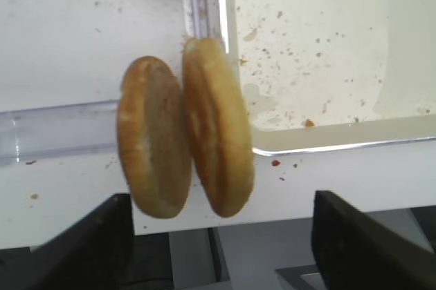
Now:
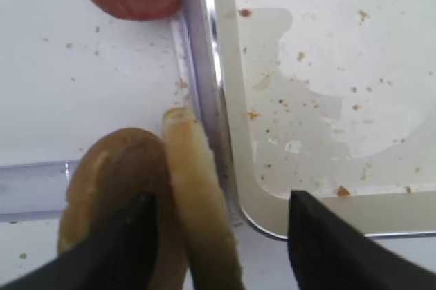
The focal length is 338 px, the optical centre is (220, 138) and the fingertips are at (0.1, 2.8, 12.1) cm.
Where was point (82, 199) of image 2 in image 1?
[136, 85]
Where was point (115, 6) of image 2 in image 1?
out of view
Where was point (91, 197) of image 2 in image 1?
[143, 85]
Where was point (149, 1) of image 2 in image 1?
out of view
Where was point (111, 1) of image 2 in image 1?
out of view
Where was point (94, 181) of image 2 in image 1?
[143, 75]
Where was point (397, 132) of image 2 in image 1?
[348, 73]
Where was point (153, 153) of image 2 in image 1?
[169, 81]
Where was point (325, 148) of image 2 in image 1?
[296, 87]
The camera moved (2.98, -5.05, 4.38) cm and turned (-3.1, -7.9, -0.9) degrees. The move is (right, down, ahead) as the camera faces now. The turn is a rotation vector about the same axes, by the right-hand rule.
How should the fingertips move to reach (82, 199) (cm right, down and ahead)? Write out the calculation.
Same point in image 1: (136, 85)
Lens distortion: small
With the camera's turn undone = (136, 85) rotated by (3.1, 7.9, 0.9) degrees = (185, 67)
Shift in y = 67 - 199 = -132 px
Pixels from centre = 67 - 138 = -71 px
Depth = (focal length · move down - pixels from centre · move ahead) / shift = (338 · (-5.05) - (-71) · 4.38) / (-132) = (-1706.9 - (-310.98)) / (-132) = -1395.92 / (-132) = 10.6 cm
Right of the camera = (x - centre x) · depth / focal length = (82 - 220) · 10.6 / 338 = -4.3 cm
Down from the camera = (y - centre y) · depth / focal length = (199 - 138) · 10.6 / 338 = 1.9 cm
Offset = (right, down, depth) - fingertips = (-4.3, 1.9, 10.6) - (0.1, 2.8, 12.1) = (-4.4, -0.9, -1.5) cm
Would closing now pinch that exact spot? maybe
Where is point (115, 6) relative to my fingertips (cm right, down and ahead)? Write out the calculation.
Same point in image 1: out of view, so can't triangulate
Estimated depth ≈ 12.4 cm
Right of the camera = (x - centre x) · depth / focal length = (115 - 220) · 12.4 / 338 = -3.9 cm
Down from the camera = (y - centre y) · depth / focal length = (6 - 138) · 12.4 / 338 = -4.8 cm
Offset = (right, down, depth) - fingertips = (-3.9, -4.8, 12.4) - (0.1, 2.8, 12.1) = (-4.0, -7.6, 0.3) cm
Would closing now pinch that exact spot? no
